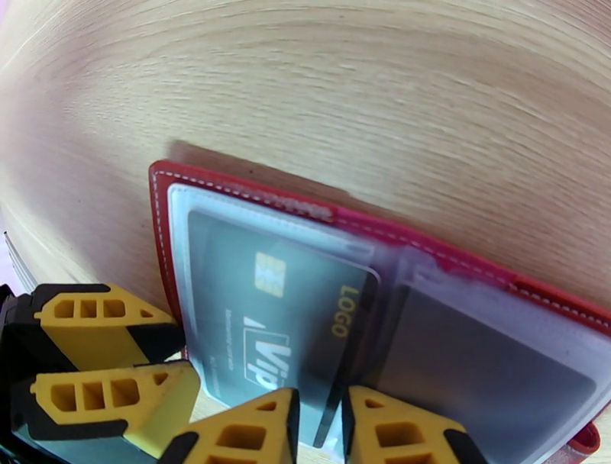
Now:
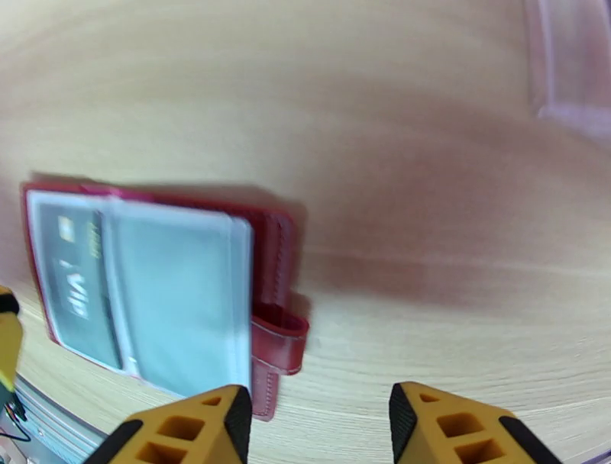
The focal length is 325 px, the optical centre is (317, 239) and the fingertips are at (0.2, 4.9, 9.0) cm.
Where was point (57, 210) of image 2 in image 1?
[254, 239]
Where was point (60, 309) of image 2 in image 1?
[225, 370]
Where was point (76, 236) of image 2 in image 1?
[291, 290]
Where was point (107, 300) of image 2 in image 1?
[336, 389]
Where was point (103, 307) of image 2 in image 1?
[328, 396]
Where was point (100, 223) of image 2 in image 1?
[374, 290]
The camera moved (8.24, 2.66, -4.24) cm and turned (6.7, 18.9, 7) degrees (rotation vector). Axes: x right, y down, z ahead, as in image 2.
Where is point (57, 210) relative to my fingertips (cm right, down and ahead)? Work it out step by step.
Match in image 1: (254, 239)
Lens distortion: too large to triangulate
Depth by eye ~ 11.2 cm
Right of the camera ~ -12.3 cm
Down from the camera ~ -1.4 cm
From the fingertips = (right, down, depth) - fingertips = (-12.3, -1.4, 11.2) - (0.2, 4.9, 9.0) = (-12.5, -6.3, 2.2) cm
Would the fingertips close on that exact spot? no
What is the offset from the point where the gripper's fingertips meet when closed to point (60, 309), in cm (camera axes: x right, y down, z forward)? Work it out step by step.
Match in image 1: (225, 370)
Lens distortion: too large to triangulate
Depth by eye ~ 13.0 cm
Right of the camera ~ -14.4 cm
Down from the camera ~ 3.9 cm
From the fingertips = (right, down, depth) - fingertips = (-14.4, 3.9, 13.0) - (0.2, 4.9, 9.0) = (-14.6, -1.0, 4.0) cm
Would the fingertips close on that exact spot? no
